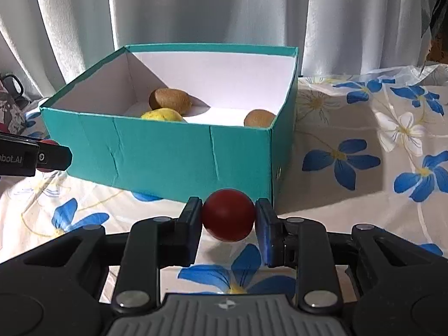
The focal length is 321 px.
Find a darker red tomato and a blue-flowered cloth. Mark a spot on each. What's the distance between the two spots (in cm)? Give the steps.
Darker red tomato: pixel (228, 215), depth ≈ 12.9 cm
Blue-flowered cloth: pixel (415, 167), depth ≈ 35.4 cm
Difference across the image ≈ 24.0 cm
Depth difference = 35.4 - 12.9 = 22.5 cm
Distance = √(difference across the image² + depth difference²) = √(24.0² + 22.5²) = 32.9 cm
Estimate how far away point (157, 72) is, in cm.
51.3
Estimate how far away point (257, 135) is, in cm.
26.8
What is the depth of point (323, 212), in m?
0.319
